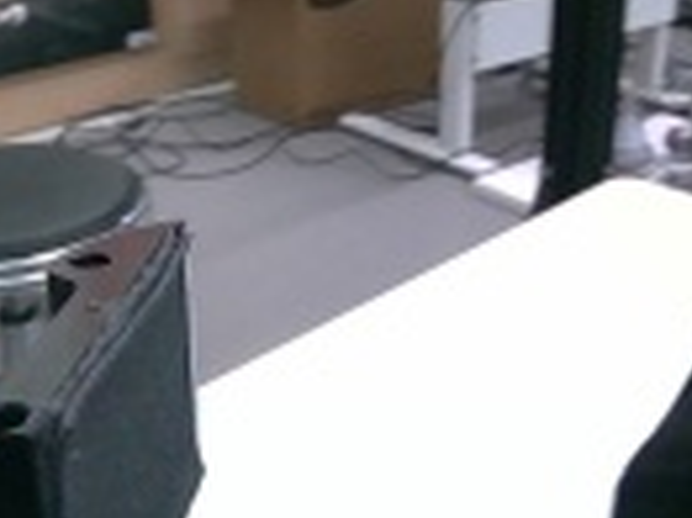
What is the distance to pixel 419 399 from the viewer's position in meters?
0.621

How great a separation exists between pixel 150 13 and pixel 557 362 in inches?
102.49

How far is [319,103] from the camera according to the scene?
9.532ft

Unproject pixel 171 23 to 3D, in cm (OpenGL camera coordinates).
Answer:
(-46.3, 62.9, -309.1)

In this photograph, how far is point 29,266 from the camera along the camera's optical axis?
116.6cm

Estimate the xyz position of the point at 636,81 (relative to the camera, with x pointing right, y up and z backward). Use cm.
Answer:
(80.8, 49.1, -314.9)

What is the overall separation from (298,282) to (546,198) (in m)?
0.589

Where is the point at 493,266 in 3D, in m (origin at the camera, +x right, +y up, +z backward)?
(0.099, -0.005, -0.764)

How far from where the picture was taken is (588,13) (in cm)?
158.4

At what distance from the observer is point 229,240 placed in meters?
2.306

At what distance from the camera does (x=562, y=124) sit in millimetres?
1671

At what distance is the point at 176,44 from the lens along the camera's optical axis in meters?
3.116

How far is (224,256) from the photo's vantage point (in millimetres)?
2240

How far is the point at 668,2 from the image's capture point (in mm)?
2893
